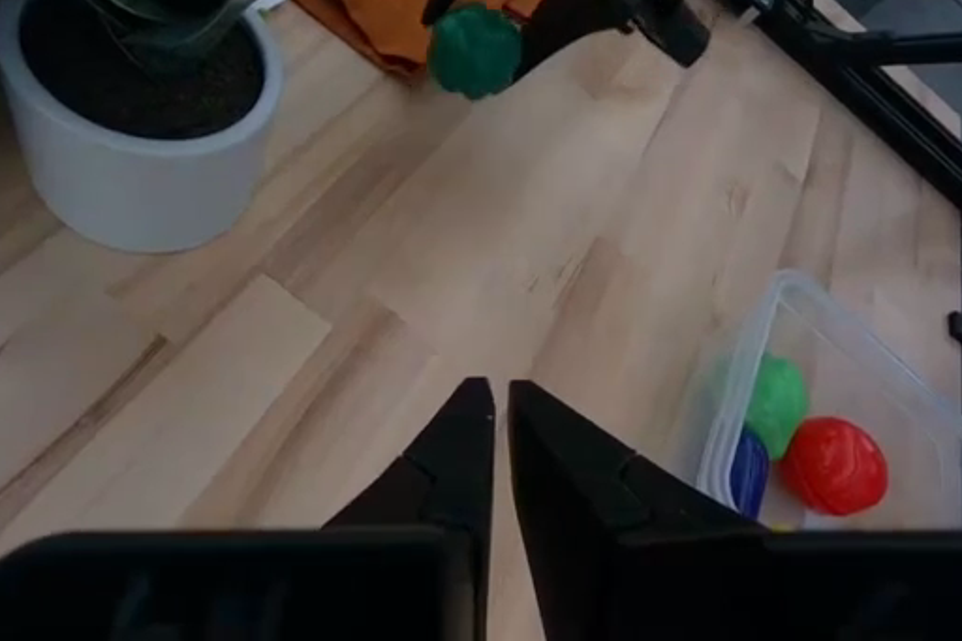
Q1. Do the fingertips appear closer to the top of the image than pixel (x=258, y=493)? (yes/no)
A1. Yes.

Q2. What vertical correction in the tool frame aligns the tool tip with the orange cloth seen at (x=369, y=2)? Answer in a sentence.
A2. The up/down move of the end effector in its own frame that lines it up with the orange cloth is 10.5 cm up.

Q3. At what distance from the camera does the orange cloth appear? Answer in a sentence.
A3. The camera depth at the orange cloth is 36.8 cm.

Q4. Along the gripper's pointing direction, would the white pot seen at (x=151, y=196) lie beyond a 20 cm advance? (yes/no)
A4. no

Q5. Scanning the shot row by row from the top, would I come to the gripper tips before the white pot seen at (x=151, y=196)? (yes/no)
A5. No.

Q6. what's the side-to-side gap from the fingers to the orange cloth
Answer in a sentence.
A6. The arm's lateral step to align the jaws with the orange cloth is 5.8 cm to the left.

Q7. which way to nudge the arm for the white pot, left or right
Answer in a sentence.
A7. The white pot is positioned to the gripper's left.

